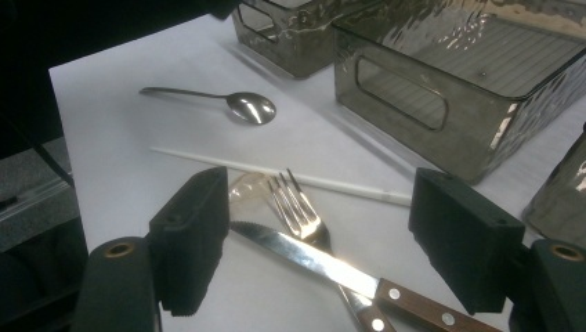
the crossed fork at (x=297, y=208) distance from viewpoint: 8.6 inches.
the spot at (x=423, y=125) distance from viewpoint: 8.5 inches.
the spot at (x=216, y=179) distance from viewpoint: 3.5 inches.
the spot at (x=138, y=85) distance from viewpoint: 14.5 inches.
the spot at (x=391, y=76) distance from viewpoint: 12.2 inches.
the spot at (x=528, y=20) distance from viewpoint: 13.6 inches.
